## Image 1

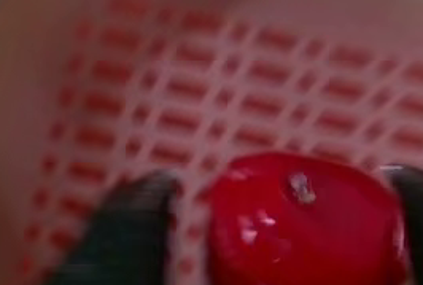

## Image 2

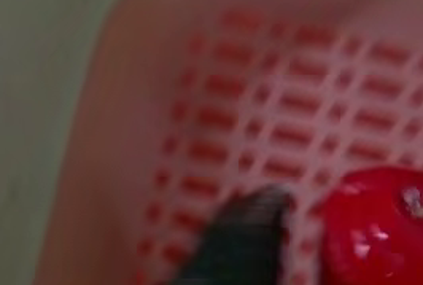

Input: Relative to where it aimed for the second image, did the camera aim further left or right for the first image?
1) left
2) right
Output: 2
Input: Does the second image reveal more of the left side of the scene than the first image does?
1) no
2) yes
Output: 2
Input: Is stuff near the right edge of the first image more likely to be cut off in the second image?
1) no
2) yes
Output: 2
